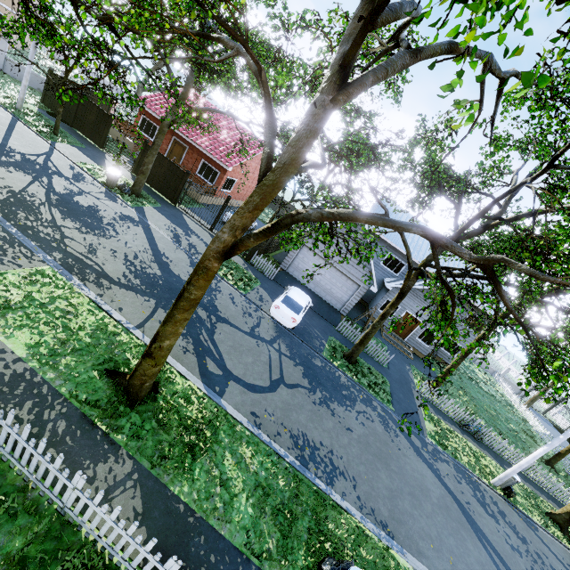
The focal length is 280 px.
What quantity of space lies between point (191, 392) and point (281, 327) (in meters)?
7.38

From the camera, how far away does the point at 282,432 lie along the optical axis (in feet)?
31.1

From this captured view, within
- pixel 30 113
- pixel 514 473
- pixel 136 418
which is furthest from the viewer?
pixel 30 113

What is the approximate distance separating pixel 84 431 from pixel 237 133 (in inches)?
1069

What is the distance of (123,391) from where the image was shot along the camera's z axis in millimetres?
7367

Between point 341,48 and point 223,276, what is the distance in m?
12.5

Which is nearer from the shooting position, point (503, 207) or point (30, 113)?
point (503, 207)

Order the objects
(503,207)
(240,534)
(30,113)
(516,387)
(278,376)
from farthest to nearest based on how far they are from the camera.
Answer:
(516,387)
(30,113)
(503,207)
(278,376)
(240,534)

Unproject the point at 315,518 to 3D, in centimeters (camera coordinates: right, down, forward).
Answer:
(82, 626, 763)

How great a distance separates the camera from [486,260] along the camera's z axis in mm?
4973

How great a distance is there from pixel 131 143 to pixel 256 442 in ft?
84.7

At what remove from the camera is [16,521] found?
4570mm

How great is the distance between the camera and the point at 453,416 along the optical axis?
60.1ft

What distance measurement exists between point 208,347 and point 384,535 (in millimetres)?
8082

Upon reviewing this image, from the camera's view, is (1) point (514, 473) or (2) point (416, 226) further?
(1) point (514, 473)

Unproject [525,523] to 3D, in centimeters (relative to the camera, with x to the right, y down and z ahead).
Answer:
(1147, 1139, 1362)

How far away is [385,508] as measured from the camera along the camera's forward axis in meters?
9.36

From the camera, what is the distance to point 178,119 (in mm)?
16875

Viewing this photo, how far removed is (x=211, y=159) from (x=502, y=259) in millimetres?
24483

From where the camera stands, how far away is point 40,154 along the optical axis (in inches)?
600

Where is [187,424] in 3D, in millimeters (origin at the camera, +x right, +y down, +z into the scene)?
(-2628, 3756, 7680)

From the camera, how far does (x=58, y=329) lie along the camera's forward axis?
25.0 feet

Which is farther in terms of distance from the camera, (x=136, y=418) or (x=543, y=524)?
(x=543, y=524)
